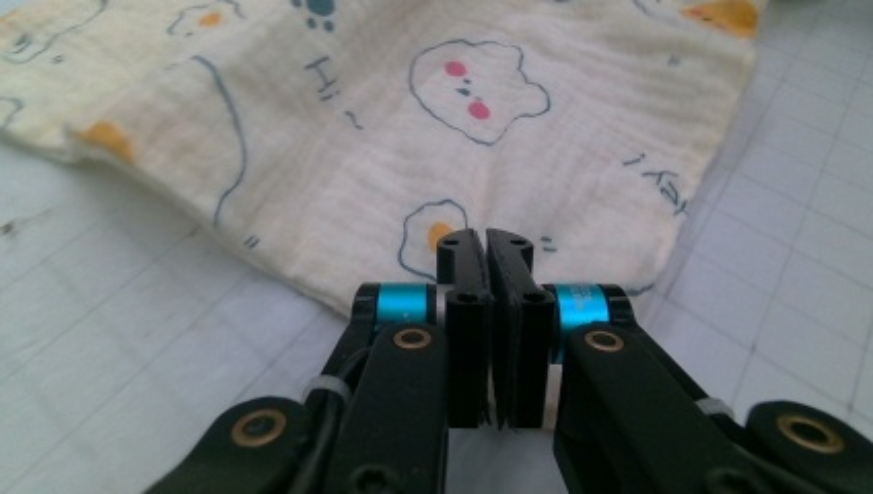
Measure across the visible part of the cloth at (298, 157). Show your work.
True size ≈ 21.8 cm
Edges: (54, 157), (711, 157)
Size in the image = 711 - 54 = 657 px
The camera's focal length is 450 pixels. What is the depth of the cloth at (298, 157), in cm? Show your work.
Distance from the camera = focal length × true size / size in the image = 450 × 21.8 / 657 = 14.9 cm
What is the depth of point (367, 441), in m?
0.051
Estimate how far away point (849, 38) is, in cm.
19.1
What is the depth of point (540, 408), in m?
0.080
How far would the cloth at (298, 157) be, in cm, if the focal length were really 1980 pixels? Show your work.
Distance from the camera = focal length × true size / size in the image = 1980 × 21.8 / 657 = 65.7 cm
